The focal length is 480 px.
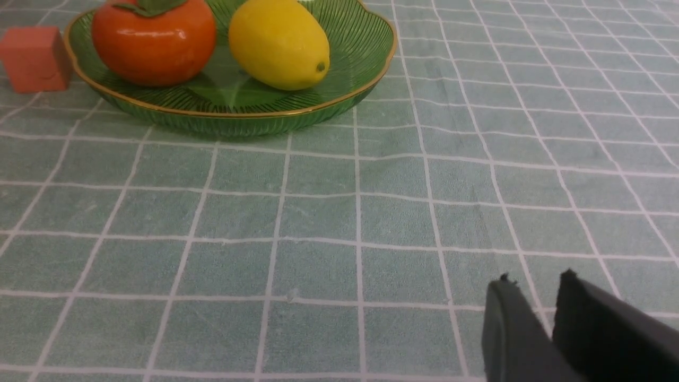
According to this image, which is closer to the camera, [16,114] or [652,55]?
[16,114]

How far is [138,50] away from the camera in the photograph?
340 mm

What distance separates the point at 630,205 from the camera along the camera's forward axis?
32.0cm

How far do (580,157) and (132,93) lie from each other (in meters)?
0.34

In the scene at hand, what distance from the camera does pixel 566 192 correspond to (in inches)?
12.77

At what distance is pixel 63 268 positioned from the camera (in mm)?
253

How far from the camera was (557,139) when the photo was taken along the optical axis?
14.43 inches

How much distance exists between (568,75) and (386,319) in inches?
12.53

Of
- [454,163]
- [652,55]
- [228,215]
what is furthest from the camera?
[652,55]

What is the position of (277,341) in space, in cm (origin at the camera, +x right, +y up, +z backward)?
(-3.5, -6.8, -23.1)

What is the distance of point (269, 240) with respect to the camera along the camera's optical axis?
0.905 ft

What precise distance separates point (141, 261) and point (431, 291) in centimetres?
15.6

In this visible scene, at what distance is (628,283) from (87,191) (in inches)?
12.64

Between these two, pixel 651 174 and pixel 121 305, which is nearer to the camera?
pixel 121 305

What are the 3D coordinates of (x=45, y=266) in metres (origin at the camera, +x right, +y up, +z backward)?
(-0.159, -0.035, -0.252)

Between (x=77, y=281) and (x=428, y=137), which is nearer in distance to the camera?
(x=77, y=281)

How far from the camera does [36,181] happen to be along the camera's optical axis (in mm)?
296

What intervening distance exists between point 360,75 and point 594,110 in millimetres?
196

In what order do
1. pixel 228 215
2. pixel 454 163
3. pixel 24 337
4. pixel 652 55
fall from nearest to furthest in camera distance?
pixel 24 337 < pixel 228 215 < pixel 454 163 < pixel 652 55

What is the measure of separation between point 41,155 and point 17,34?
113mm

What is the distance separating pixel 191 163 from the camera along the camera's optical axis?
318 mm

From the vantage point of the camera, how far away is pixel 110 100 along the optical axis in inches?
12.27

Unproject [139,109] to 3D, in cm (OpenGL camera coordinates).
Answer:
(-13.3, 5.7, -30.5)
